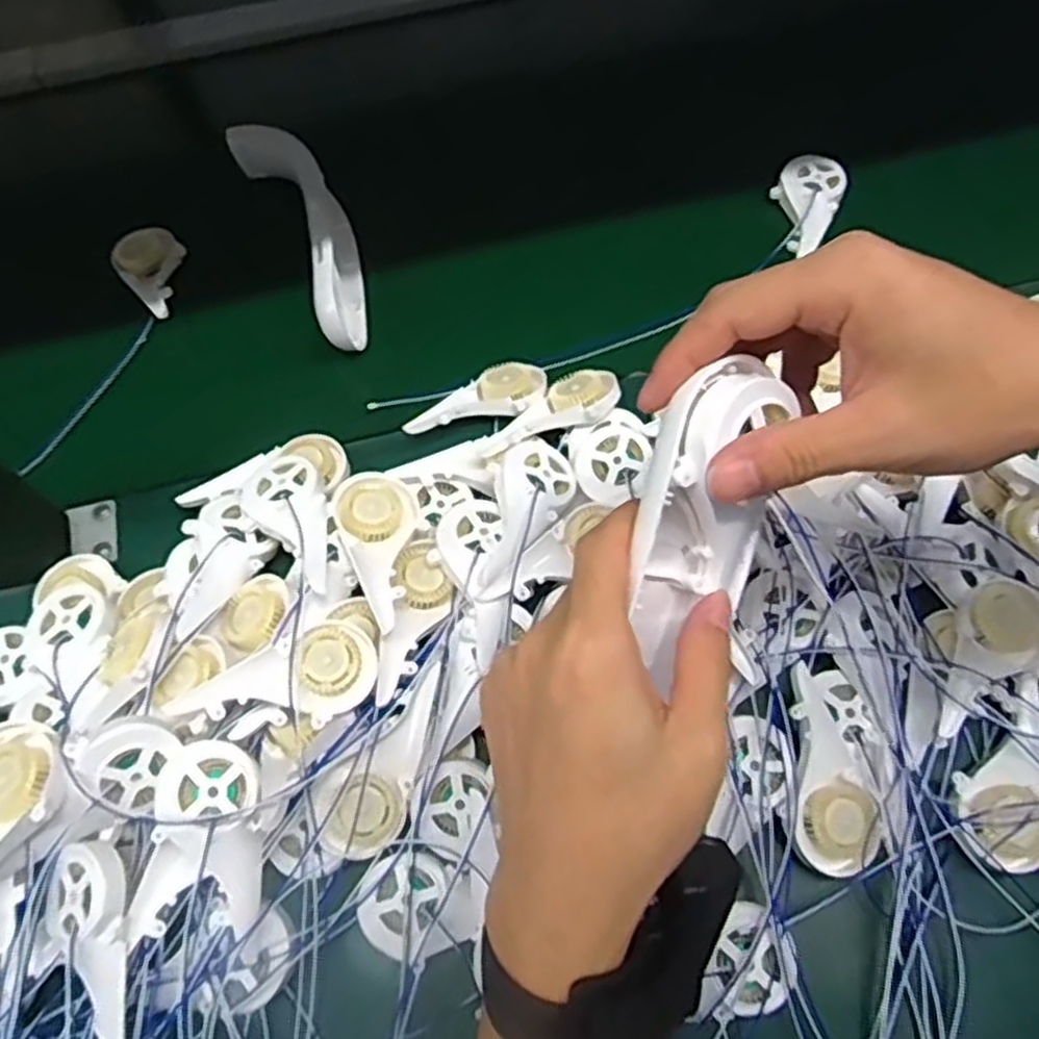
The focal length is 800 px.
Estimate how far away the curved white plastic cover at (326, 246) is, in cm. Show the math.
Endpoints: (248, 124), (363, 351)
True size ≈ 17.2 cm
Size in the image = √((363 − 248)² + (351 − 124)²) = 254 px
Distance from the camera = focal length × true size / size in the image = 800 × 17.2 / 254 = 54.2 cm
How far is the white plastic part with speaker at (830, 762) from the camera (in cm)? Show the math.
Endpoints: (806, 665), (806, 862)
True size ≈ 9.2 cm
Size in the image = 862 − 665 = 197 px
Distance from the camera = focal length × true size / size in the image = 800 × 9.2 / 197 = 37.4 cm
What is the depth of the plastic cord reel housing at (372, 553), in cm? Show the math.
Endpoints: (334, 493), (393, 626)
True size ≈ 7.5 cm
Size in the image = √((393 − 334)² + (626 − 493)²) = 145 px
Distance from the camera = focal length × true size / size in the image = 800 × 7.5 / 145 = 41.4 cm
